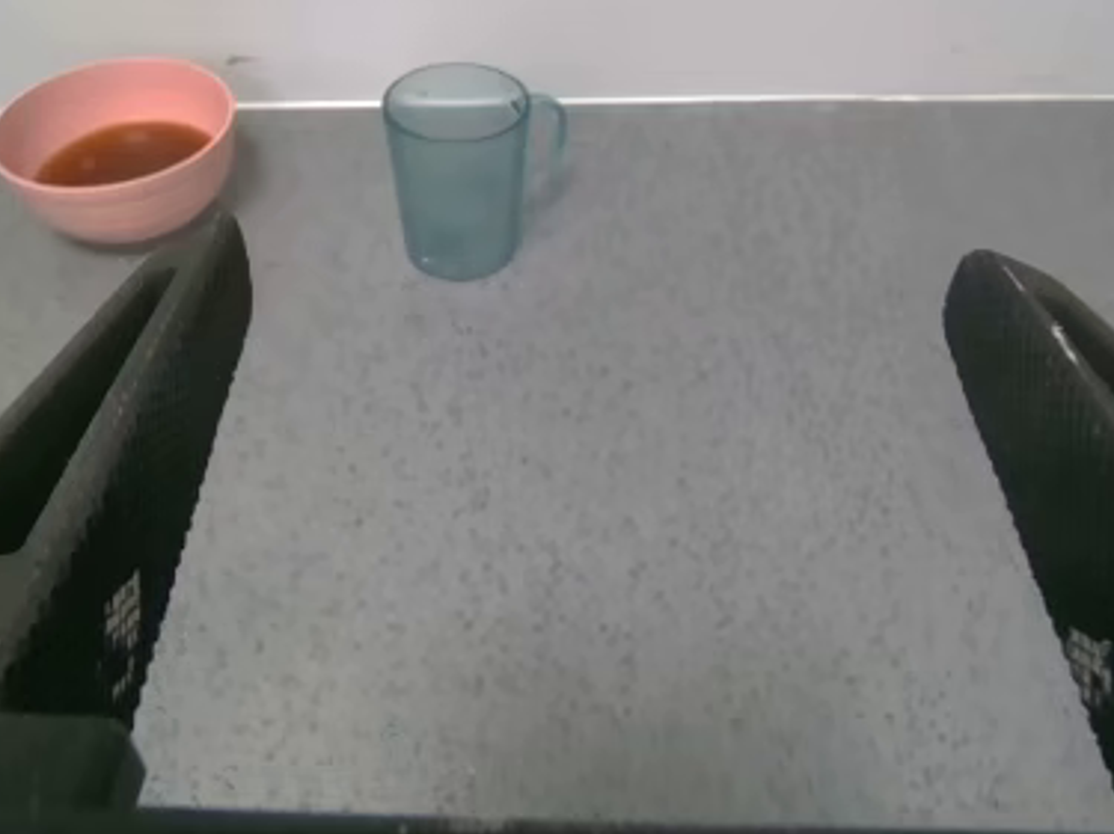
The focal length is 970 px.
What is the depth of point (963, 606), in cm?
44.2
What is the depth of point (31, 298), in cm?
58.9
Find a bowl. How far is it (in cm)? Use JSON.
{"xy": [108, 146], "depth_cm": 63.7}
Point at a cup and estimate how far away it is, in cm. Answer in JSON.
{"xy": [461, 170], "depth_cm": 53.3}
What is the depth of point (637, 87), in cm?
73.6
